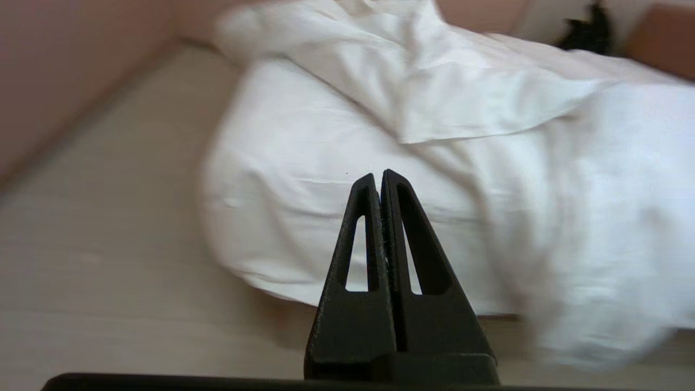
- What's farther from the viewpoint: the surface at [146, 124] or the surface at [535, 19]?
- the surface at [535, 19]
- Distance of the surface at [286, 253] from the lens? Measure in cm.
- 61.9 centimeters
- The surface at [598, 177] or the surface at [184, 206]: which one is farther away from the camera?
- the surface at [184, 206]
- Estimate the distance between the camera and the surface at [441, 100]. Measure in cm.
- 58.6 centimeters
